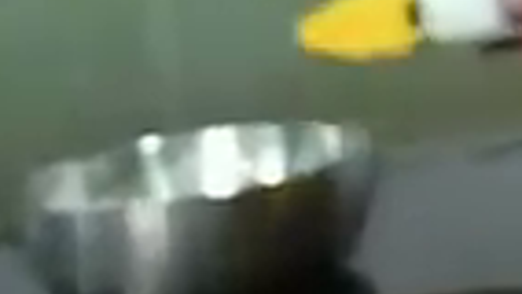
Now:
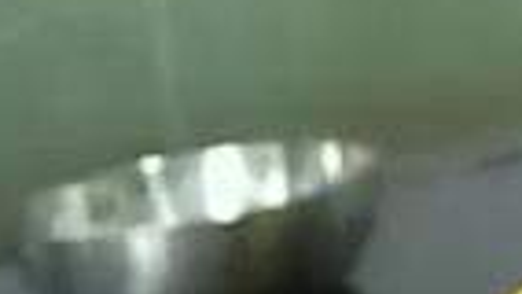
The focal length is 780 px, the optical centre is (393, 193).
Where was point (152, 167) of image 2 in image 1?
[150, 146]
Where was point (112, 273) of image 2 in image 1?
[108, 249]
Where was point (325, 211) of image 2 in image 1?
[323, 189]
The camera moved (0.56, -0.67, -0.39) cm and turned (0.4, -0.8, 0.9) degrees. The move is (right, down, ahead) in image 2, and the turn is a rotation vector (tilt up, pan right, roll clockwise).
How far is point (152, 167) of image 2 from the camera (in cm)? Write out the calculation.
Match in image 1: (150, 146)
Lens distortion: too large to triangulate
Depth by eye ≈ 47.3 cm
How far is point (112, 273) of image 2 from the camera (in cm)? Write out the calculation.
Match in image 1: (108, 249)
Lens distortion: too large to triangulate
Depth by eye ≈ 30.8 cm
